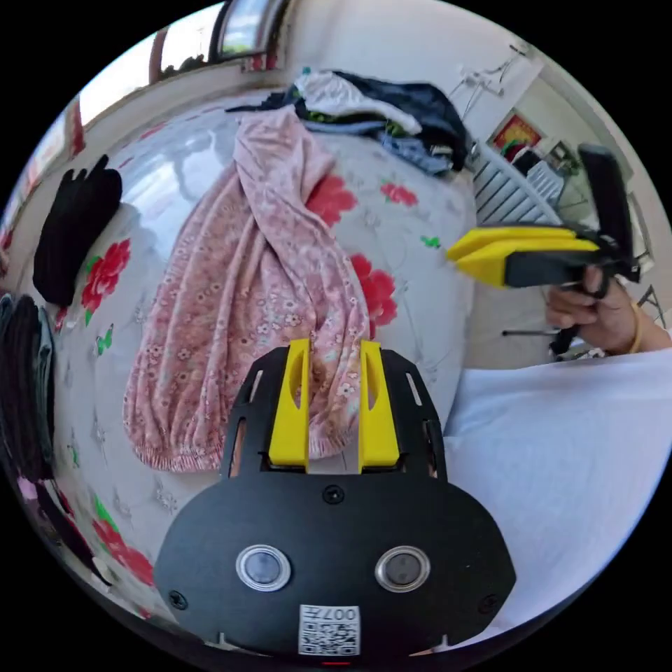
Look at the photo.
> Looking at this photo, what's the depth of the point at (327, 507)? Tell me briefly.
Estimated at 4.2 cm.
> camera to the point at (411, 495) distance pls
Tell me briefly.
About 4.5 cm from the camera.
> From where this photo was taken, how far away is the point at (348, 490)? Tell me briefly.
4.7 cm or so.
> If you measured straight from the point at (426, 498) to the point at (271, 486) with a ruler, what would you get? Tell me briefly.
About 4.6 cm apart.
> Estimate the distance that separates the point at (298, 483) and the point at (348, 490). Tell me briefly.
Roughly 1.5 cm in a straight line.
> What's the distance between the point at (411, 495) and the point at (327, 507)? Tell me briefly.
Close to 2.4 cm.
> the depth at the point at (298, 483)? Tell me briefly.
Approximately 4.8 cm.
